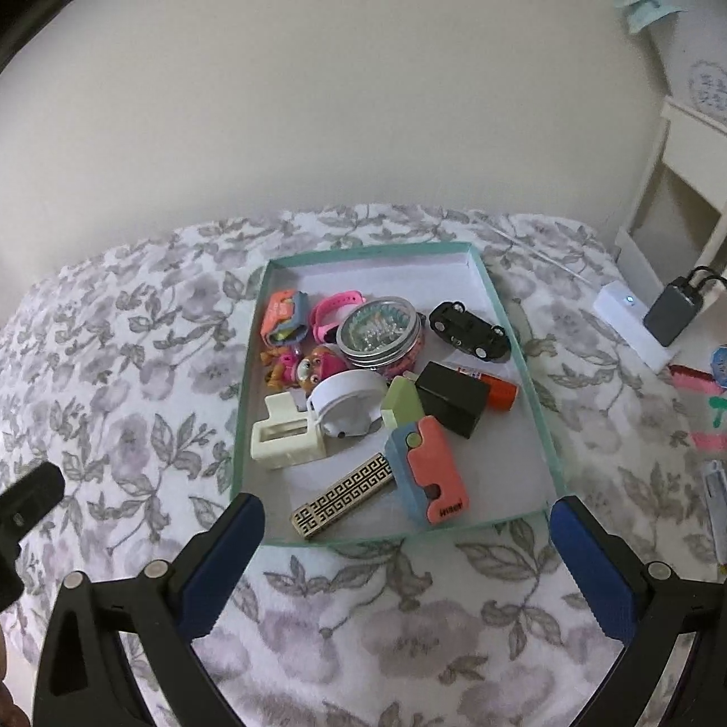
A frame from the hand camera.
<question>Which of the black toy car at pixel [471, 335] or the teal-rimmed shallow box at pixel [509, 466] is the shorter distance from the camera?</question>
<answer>The teal-rimmed shallow box.</answer>
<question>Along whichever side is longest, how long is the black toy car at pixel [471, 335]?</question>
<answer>About 7.6 cm.</answer>
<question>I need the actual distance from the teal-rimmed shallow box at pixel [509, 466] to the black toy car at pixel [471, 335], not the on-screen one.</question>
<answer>About 11.7 cm.</answer>
